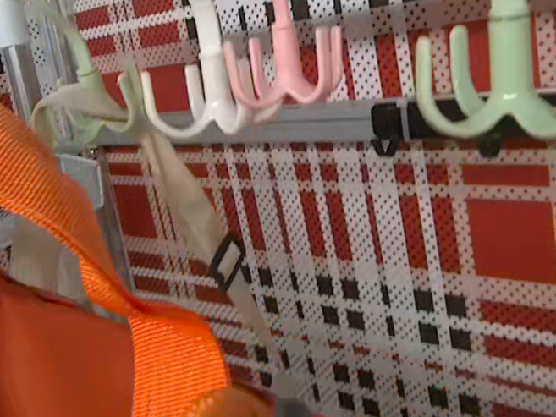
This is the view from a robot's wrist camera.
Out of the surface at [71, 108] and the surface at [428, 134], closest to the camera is the surface at [71, 108].
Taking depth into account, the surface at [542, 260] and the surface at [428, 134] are 14 centimetres apart.
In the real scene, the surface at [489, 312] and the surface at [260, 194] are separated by 25 centimetres, point to point.
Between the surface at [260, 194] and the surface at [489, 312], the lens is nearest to the surface at [489, 312].
